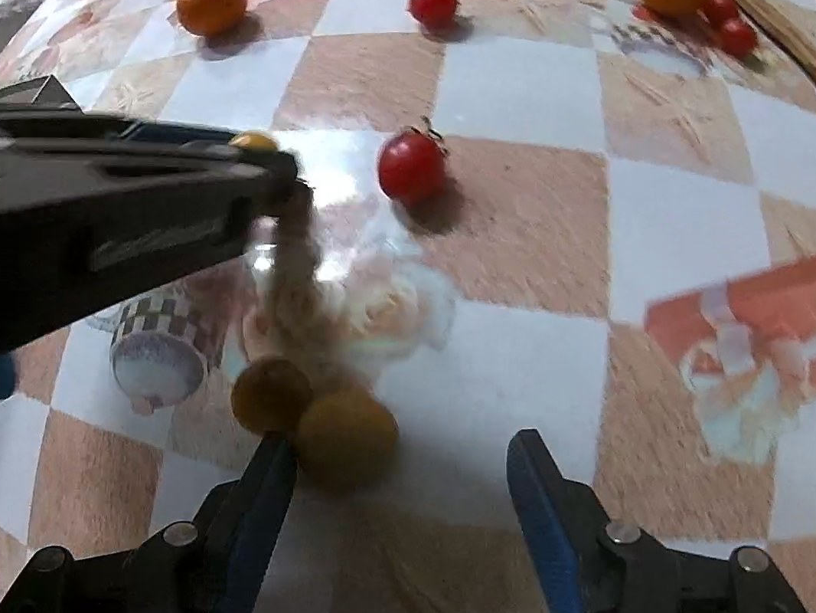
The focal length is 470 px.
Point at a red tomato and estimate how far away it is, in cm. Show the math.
Position in the image: (412, 158)
Endpoints: (379, 182), (443, 150)
Size in the image = √((443 − 379)² + (182 − 150)²) = 72 px
Real size ≈ 2.3 cm
Distance from the camera = focal length × real size / size in the image = 470 × 2.3 / 72 = 15.0 cm
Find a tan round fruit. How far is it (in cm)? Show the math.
Position in the image: (344, 441)
Endpoints: (298, 456), (396, 423)
Size in the image = √((396 − 298)² + (456 − 423)²) = 103 px
Real size ≈ 2.6 cm
Distance from the camera = focal length × real size / size in the image = 470 × 2.6 / 103 = 11.9 cm
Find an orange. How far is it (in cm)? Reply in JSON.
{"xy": [213, 2], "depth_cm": 18.4}
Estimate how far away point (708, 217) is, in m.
0.14
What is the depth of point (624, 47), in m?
0.17
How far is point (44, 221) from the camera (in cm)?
4.6
